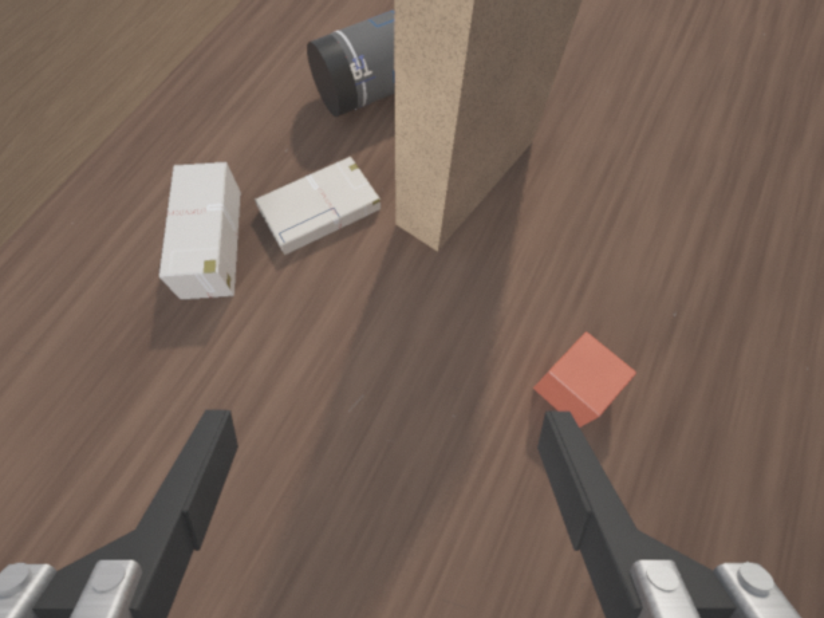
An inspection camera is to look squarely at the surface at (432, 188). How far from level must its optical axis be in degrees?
about 0°
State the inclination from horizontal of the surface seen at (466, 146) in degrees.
about 90°
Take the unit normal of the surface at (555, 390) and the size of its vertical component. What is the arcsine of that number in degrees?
about 0°
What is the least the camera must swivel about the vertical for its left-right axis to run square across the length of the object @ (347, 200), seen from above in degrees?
about 56°
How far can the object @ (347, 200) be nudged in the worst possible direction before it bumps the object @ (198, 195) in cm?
about 1.4 cm
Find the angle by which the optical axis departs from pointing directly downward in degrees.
about 25°
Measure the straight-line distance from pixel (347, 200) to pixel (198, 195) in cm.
about 9.3 cm
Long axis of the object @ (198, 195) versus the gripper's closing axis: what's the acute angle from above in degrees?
about 86°
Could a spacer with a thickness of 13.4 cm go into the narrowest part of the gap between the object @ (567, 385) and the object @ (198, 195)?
yes
